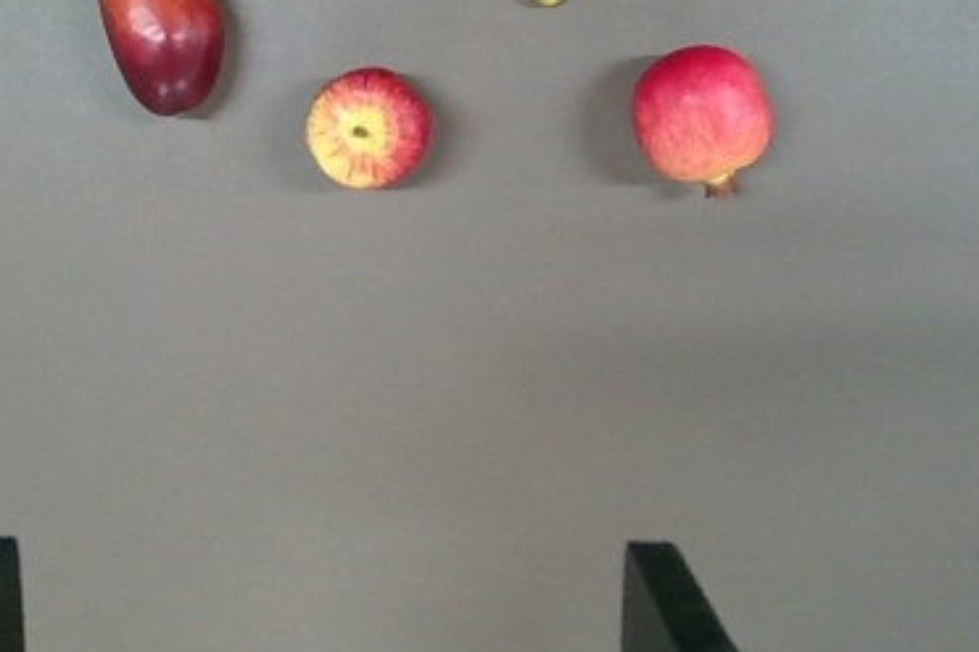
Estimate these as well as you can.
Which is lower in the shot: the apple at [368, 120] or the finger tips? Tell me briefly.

The finger tips are lower in the shot.

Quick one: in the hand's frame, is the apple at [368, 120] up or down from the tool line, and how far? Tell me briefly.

You'd move 8 cm up.

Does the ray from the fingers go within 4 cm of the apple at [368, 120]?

no

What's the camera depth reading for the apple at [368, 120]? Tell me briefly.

Close to 57 cm.

